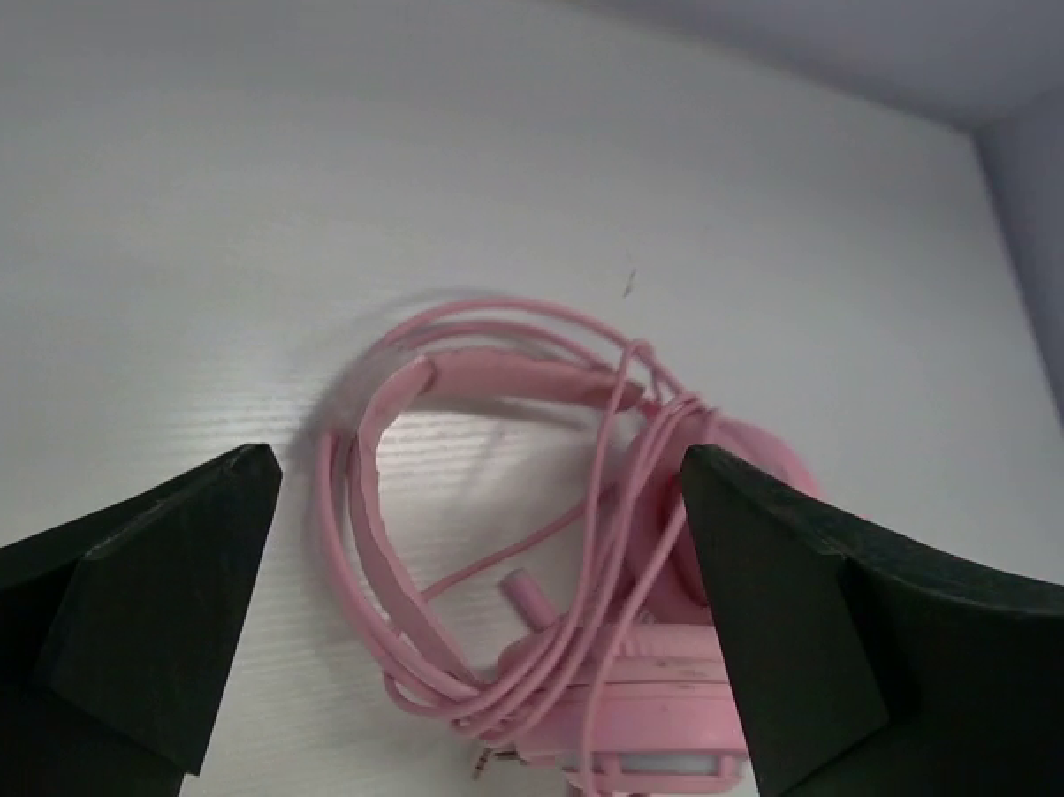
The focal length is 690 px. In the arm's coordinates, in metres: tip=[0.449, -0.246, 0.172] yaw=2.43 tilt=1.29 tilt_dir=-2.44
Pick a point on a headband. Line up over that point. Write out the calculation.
Headband: at (375, 515)
Spot straight below the gripper: (309, 545)
Error right in the image ≈ 0.013 m
Error up in the image ≈ 0.007 m
Image right, in the arm's axes = (cos(yaw), sin(yaw)) = (cos(2.43), sin(2.43)) = (-0.757, 0.653)
Image up, in the arm's axes = (-sin(yaw), cos(yaw)) = (-0.653, -0.757)
Move = error right * image right + error up * image up = 0.013 * (-0.757, 0.653) + 0.007 * (-0.653, -0.757) = (-0.014, 0.003) m
New position = tip + move = (0.449, -0.246) + (-0.014, 0.003) = (0.435, -0.243) m
Length of the move = sqrt((-0.014)^2 + 0.003^2) = 0.014 m
Already lined up (within 0.02 m)? 0.014 < 0.02, so yes
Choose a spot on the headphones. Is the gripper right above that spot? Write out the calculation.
Headphones: at (658, 727)
Spot straight below the gripper: (309, 545)
Error right in the image ≈ 0.091 m
Error up in the image ≈ -0.063 m
Image right, in the arm's axes = (cos(yaw), sin(yaw)) = (cos(2.43), sin(2.43)) = (-0.757, 0.653)
Image up, in the arm's axes = (-sin(yaw), cos(yaw)) = (-0.653, -0.757)
Move = error right * image right + error up * image up = 0.091 * (-0.757, 0.653) + (-0.063) * (-0.653, -0.757) = (-0.028, 0.107) m
New position = tip + move = (0.449, -0.246) + (-0.028, 0.107) = (0.421, -0.139) m
Length of the move = sqrt((-0.028)^2 + 0.107^2) = 0.111 m
Lined up (within 0.02 m)? 0.111 >= 0.02, so no
